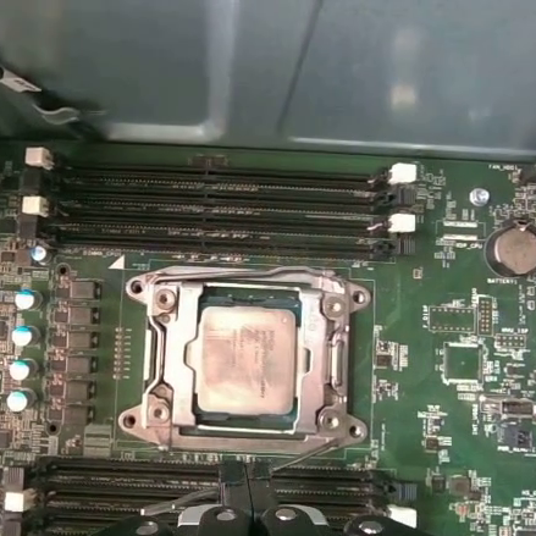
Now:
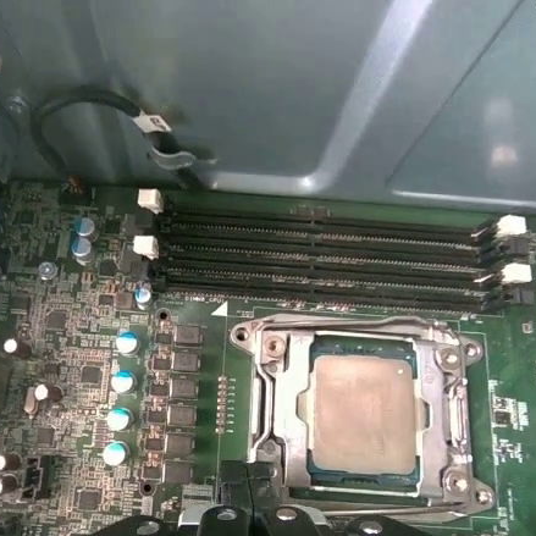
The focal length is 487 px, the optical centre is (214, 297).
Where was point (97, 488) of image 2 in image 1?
[8, 430]
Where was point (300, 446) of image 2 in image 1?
[187, 390]
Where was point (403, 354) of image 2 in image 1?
[292, 303]
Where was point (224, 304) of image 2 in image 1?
[120, 258]
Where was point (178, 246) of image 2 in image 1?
[75, 201]
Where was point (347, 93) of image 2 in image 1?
[203, 50]
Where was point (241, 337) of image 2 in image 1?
[137, 289]
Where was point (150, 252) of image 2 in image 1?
[40, 212]
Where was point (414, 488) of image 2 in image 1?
[291, 426]
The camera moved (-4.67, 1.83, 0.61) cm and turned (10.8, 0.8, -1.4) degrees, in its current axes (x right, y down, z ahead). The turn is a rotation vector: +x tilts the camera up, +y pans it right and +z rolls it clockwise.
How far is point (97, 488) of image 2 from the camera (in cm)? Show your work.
In image 1: (8, 430)
Lens distortion: small
Corrected for the turn = (8, 430) rotated by (-10.8, -0.8, 1.4) degrees = (-20, 531)
Parallax in x = -20 - 97 = -117 px
Pixels from centre = -20 - 214 = -234 px
Depth = (focal length * move right - pixels from centre * move ahead) / parallax = (487 * (-4.67) - (-234) * 0.61) / (-117) = (-2274.29 - (-142.74)) / (-117) = -2131.55 / (-117) = 18.2 cm
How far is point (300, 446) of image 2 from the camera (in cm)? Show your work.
In image 1: (187, 390)
Lens distortion: small
Corrected for the turn = (187, 390) rotated by (-10.8, -0.8, 1.4) degrees = (175, 489)
Parallax in x = 175 - 300 = -125 px
Pixels from centre = 175 - 214 = -39 px
Depth = (focal length * move right - pixels from centre * move ahead) / parallax = (487 * (-4.67) - (-39) * 0.61) / (-125) = (-2274.29 - (-23.79)) / (-125) = -2250.5 / (-125) = 18.0 cm
